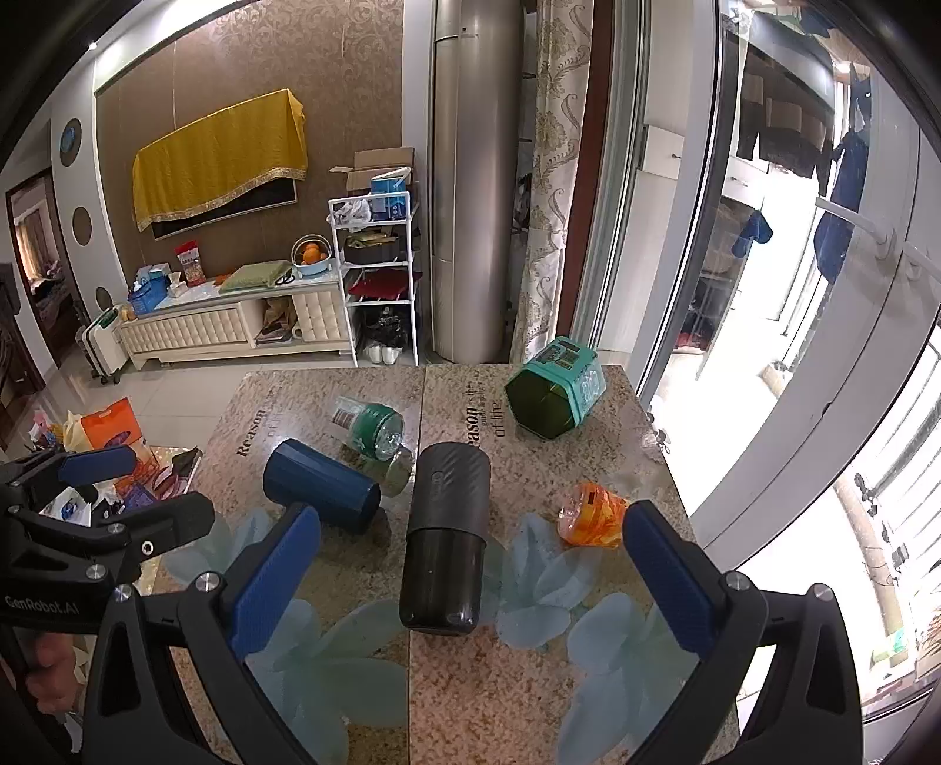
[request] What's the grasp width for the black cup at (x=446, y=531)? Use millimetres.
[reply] 71
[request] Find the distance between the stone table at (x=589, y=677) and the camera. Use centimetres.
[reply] 25.2
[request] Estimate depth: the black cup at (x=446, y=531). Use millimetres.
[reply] 296
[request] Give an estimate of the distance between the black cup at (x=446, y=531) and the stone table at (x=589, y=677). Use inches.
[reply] 8.0
